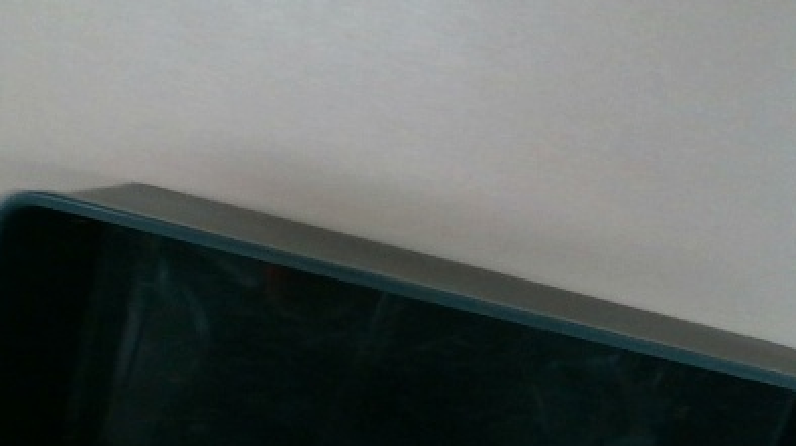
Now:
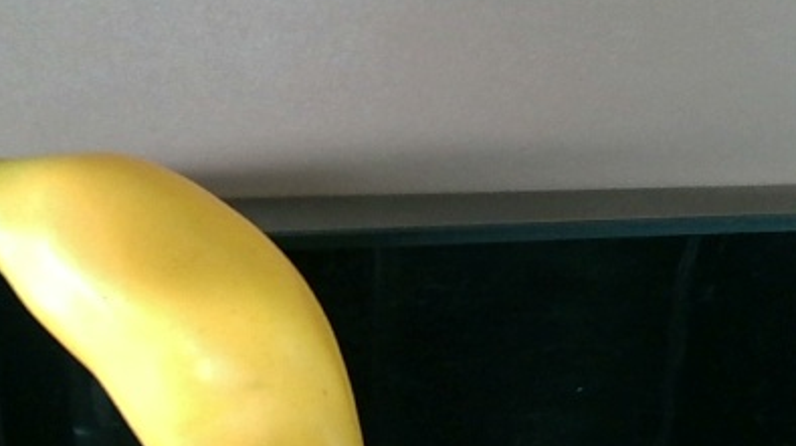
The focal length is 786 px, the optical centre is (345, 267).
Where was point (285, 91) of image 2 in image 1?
[421, 195]
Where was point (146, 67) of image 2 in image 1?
[325, 140]
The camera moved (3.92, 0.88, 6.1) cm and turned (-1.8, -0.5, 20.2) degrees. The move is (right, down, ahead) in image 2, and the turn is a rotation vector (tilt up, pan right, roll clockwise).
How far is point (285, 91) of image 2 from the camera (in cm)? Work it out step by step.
Same point in image 1: (421, 195)
Lens distortion: small
Without the rotation = (421, 195) rotated by (1.8, 0.5, -20.2) degrees = (394, 147)
Shift in x = 394 - 285 = 109 px
Pixels from centre = 394 - 345 = 49 px
Depth = (focal length * move right - pixels from centre * move ahead) / shift = (786 * 3.92 - 49 * 6.1) / 109 = (3081.12 - 298.9) / 109 = 2782.22 / 109 = 25.5 cm
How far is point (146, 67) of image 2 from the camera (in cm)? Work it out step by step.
Same point in image 1: (325, 140)
Lens distortion: small
Without the rotation = (325, 140) rotated by (1.8, 0.5, -20.2) degrees = (284, 129)
Shift in x = 284 - 146 = 138 px
Pixels from centre = 284 - 345 = -61 px
Depth = (focal length * move right - pixels from centre * move ahead) / shift = (786 * 3.92 - (-61) * 6.1) / 138 = (3081.12 - (-372.1)) / 138 = 3453.22 / 138 = 25.0 cm
